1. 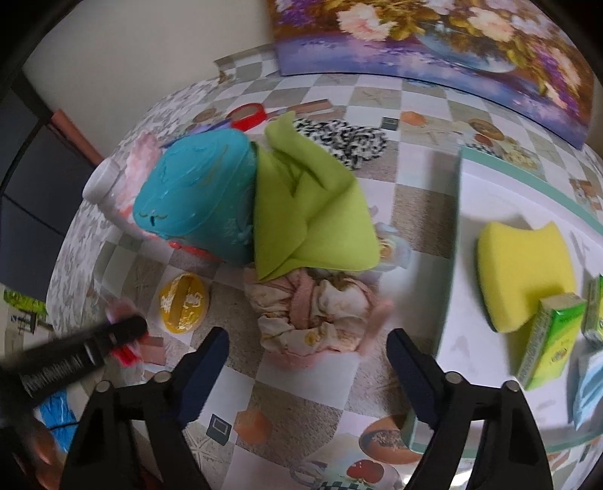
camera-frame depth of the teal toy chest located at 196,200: 4.4 inches
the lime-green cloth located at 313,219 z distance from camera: 6.6 inches
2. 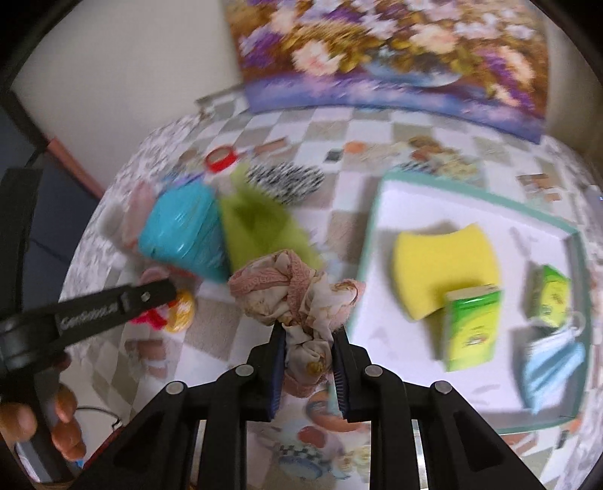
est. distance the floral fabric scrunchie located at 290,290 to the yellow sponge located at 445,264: 5.2 inches
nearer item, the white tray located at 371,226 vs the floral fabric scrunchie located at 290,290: the floral fabric scrunchie
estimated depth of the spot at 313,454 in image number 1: 4.9 inches
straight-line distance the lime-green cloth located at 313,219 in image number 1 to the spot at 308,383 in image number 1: 4.6 inches
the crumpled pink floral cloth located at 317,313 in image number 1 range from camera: 5.5 inches
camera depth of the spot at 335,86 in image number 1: 10.4 inches
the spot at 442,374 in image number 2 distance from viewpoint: 6.2 inches
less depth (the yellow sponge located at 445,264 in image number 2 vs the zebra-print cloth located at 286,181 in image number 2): the yellow sponge
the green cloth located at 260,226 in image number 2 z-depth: 9.5 inches
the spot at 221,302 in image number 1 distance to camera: 7.1 inches
